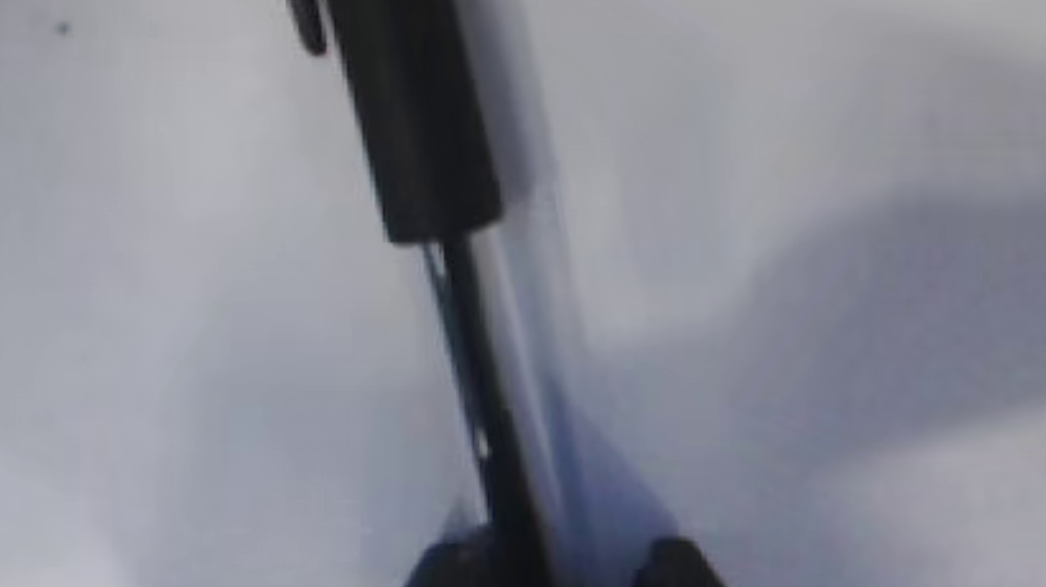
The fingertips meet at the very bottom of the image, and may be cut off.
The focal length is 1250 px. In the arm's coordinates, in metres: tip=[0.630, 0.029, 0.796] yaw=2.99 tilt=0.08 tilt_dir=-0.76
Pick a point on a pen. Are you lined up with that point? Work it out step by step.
Pen: at (406, 85)
Where the gripper would land: (548, 578)
Error right in the picture ≈ -0.011 m
Error up in the picture ≈ 0.048 m
Picture right, in the arm's axes = (cos(yaw), sin(yaw)) = (cos(2.99), sin(2.99)) = (-0.989, 0.151)
Picture up, in the arm's axes = (-sin(yaw), cos(yaw)) = (-0.151, -0.989)
Move = error right × picture right + error up × picture up = -0.011 × (-0.989, 0.151) + 0.048 × (-0.151, -0.989) = (0.004, -0.049) m
Goal = tip + move = (0.630, 0.029) + (0.004, -0.049) = (0.634, -0.020) m
Length of the move = √(0.004² + (-0.049)²) = 0.049 m
Lined up (within 0.02 m)? 0.049 ≥ 0.02, so no
